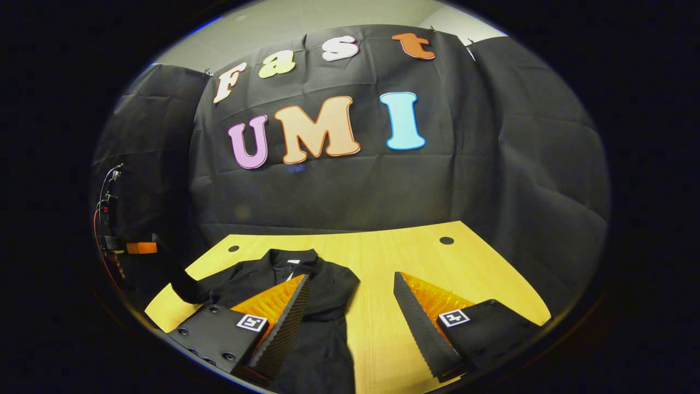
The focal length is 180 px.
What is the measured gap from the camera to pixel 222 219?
37.55 inches

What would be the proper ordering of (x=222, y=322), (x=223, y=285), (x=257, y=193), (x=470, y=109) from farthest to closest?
(x=257, y=193) → (x=470, y=109) → (x=223, y=285) → (x=222, y=322)

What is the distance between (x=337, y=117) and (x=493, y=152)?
0.768m

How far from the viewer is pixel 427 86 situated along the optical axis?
21.99 inches

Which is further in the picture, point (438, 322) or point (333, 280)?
point (333, 280)

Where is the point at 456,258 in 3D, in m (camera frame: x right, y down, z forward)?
(0.329, 0.149, 0.454)

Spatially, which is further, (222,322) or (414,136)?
(414,136)

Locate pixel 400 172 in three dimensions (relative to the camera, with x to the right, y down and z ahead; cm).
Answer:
(23.0, -20.4, 73.2)

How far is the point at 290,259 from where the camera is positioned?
58.1 cm

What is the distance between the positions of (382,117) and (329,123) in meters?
0.235

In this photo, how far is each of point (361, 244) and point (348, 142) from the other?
48.8cm

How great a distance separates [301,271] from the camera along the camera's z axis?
0.480m

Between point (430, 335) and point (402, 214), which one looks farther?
point (402, 214)

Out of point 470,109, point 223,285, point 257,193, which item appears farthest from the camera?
point 257,193

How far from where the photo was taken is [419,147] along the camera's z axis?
2.221ft

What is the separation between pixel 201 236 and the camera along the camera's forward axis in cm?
100.1

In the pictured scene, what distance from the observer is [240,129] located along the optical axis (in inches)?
30.07

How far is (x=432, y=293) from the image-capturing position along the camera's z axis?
104 millimetres

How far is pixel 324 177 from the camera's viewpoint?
80.2 cm

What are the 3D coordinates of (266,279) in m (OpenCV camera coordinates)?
(-0.239, 0.222, 0.469)

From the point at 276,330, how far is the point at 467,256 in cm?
55.5

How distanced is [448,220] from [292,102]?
98.0cm

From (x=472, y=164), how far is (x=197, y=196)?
1645mm
